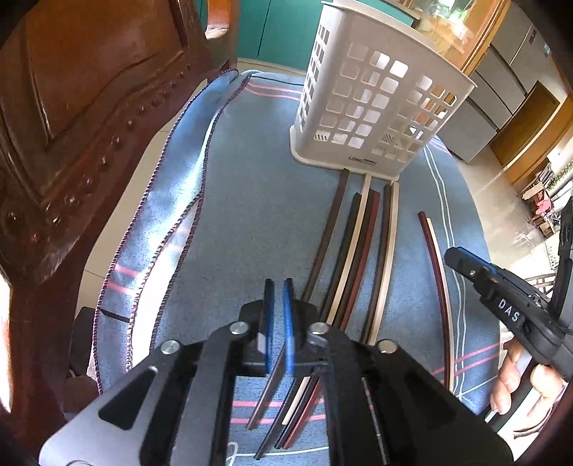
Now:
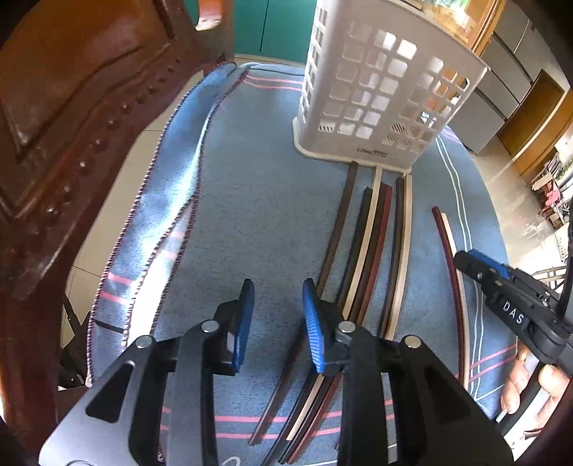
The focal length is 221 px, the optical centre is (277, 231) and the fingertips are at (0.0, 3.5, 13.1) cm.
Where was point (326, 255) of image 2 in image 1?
[317, 253]
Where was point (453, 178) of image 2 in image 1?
[439, 186]
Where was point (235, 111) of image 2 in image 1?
[237, 117]
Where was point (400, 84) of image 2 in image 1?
[391, 100]
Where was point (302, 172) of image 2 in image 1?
[298, 178]
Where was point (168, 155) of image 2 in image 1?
[174, 157]
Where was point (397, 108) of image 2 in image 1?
[387, 121]
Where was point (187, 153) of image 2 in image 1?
[192, 156]
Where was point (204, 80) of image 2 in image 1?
[209, 86]
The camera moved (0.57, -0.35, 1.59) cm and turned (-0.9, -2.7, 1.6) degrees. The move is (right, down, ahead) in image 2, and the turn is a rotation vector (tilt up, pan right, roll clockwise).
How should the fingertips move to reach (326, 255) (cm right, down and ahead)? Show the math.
In image 1: (317, 253)
Lens distortion: small
Corrected for the turn = (317, 253) rotated by (0.9, 2.7, -1.6) degrees = (328, 248)
Parallax in y = 248 - 255 = -7 px, too small to triangulate
Depth by eye ≈ 15.4 cm
Right of the camera = (x - centre x) * depth / focal length = (326 - 277) * 15.4 / 221 = 3.4 cm
Down from the camera = (y - centre y) * depth / focal length = (255 - 231) * 15.4 / 221 = 1.7 cm
From the fingertips = (right, down, depth) - fingertips = (3.4, 1.7, 15.4) - (0.0, 3.5, 13.1) = (3.4, -1.8, 2.3) cm
Would the fingertips close on that exact spot? no
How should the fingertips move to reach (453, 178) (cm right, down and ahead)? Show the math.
In image 1: (439, 186)
Lens distortion: too large to triangulate
Depth by eye ≈ 21.4 cm
Right of the camera ≈ 23.1 cm
Down from the camera ≈ -6.8 cm
From the fingertips = (right, down, depth) - fingertips = (23.1, -6.8, 21.4) - (0.0, 3.5, 13.1) = (23.1, -10.3, 8.3) cm
Would the fingertips close on that exact spot? no
